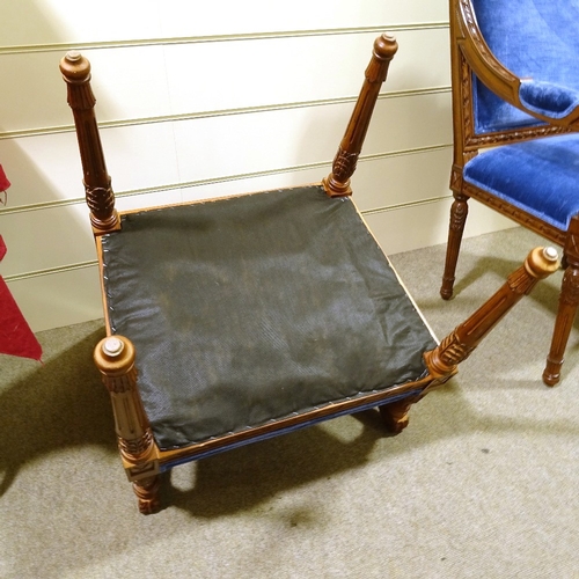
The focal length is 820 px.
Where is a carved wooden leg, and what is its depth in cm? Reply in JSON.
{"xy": [129, 419], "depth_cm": 131.0}
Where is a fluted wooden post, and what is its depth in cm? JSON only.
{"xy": [90, 144], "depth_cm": 155.0}
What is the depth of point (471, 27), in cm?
180.1
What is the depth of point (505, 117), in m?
1.944
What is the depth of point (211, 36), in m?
1.760
